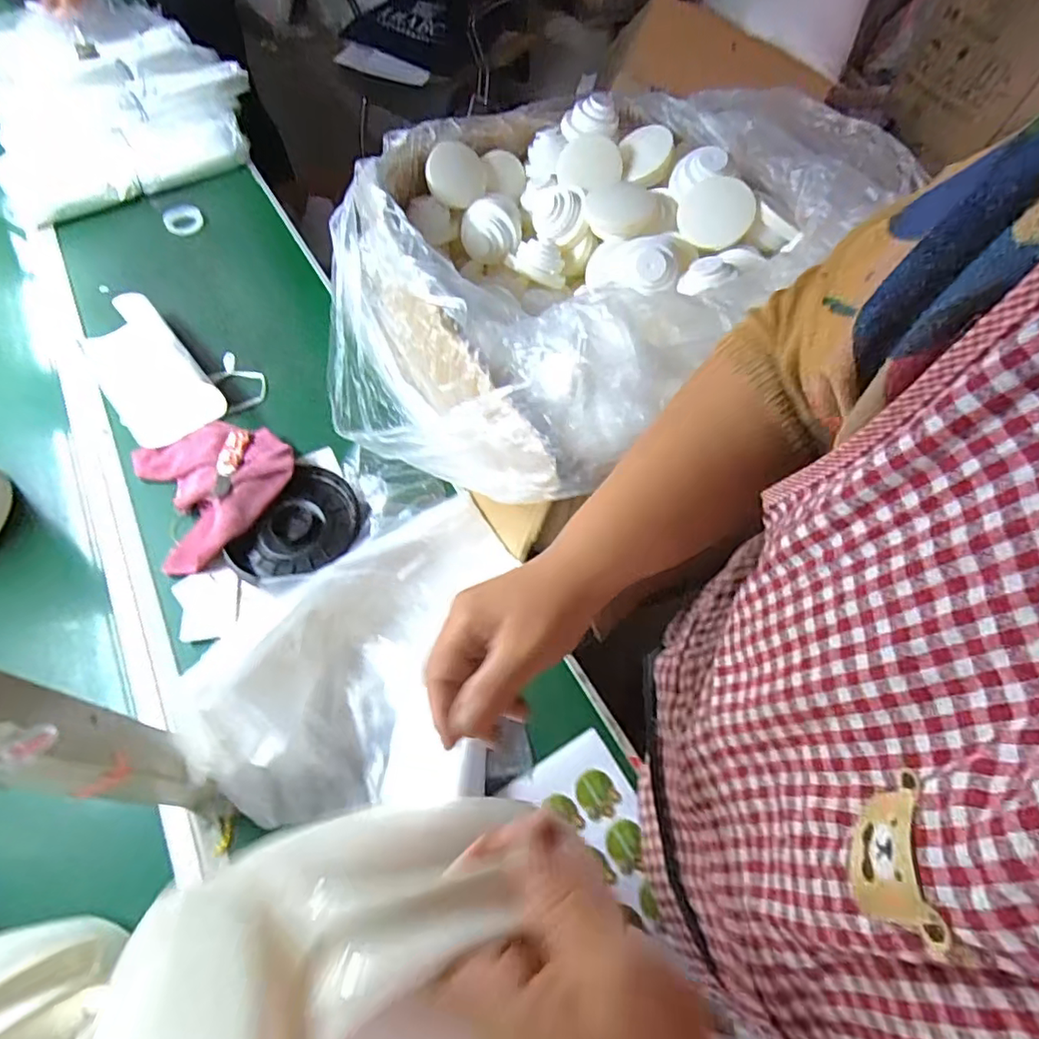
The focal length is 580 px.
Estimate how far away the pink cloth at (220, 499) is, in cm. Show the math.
Edge pixels: (138, 479), (272, 433)
Real span: about 15.8 cm
Span in the image = sqrt((272 - 138)^2 + (479 - 433)^2) = 142 px
Depth = focal length * real span / span in the image = 580 * 15.8 / 142 = 64.5 cm
